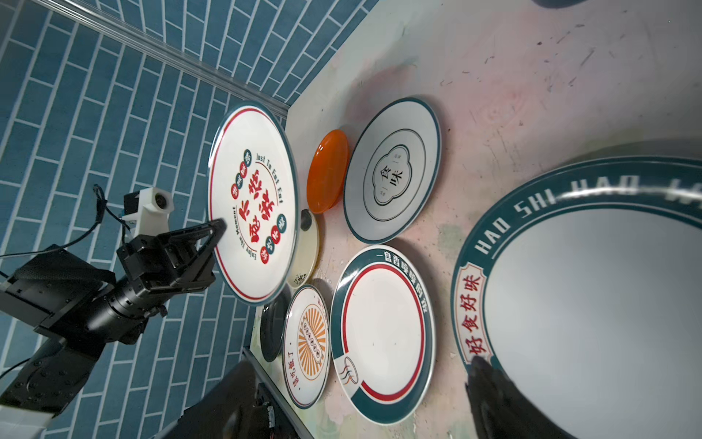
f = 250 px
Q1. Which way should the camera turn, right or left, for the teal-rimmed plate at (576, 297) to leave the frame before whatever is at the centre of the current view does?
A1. Left

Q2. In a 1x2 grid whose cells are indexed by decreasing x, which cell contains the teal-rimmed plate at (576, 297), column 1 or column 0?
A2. Column 0

